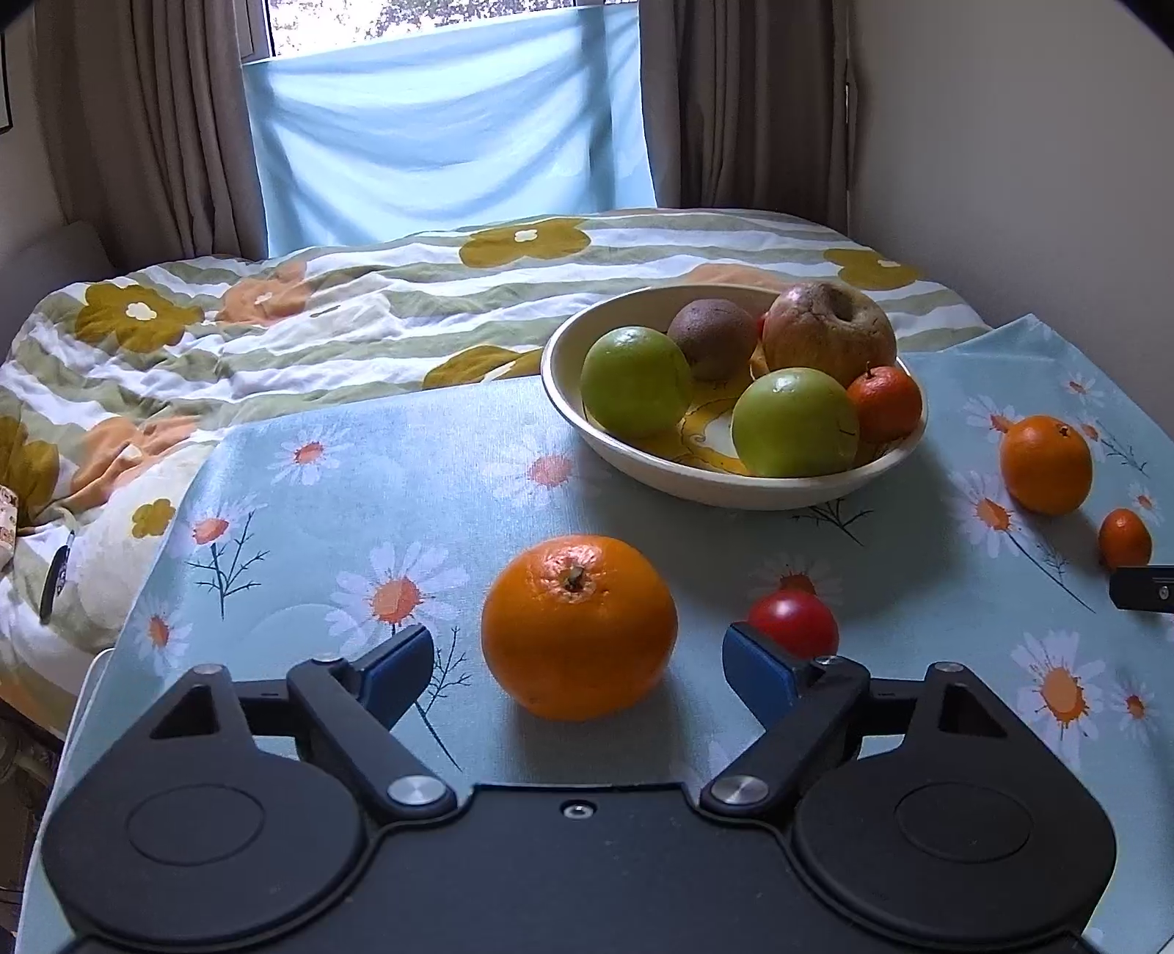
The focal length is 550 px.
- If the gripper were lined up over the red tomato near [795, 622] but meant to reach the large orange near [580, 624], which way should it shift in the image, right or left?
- left
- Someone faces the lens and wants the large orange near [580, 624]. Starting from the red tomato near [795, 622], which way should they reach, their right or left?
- right
